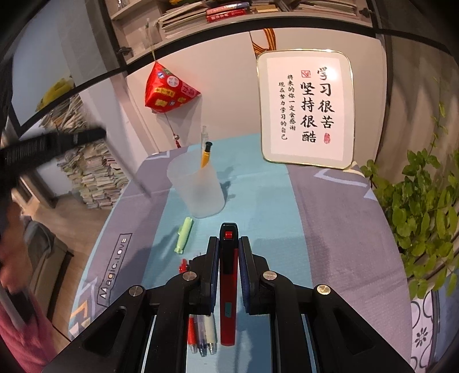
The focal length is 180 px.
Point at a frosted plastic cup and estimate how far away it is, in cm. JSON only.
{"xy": [197, 186], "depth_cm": 25.4}
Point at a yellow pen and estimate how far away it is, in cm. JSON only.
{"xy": [206, 155], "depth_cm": 23.4}
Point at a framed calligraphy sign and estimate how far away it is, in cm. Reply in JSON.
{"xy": [306, 108], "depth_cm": 28.4}
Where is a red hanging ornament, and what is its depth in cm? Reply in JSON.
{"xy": [167, 89], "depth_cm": 47.1}
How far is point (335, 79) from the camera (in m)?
0.231
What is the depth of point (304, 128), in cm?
30.1
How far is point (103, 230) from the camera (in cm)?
34.7
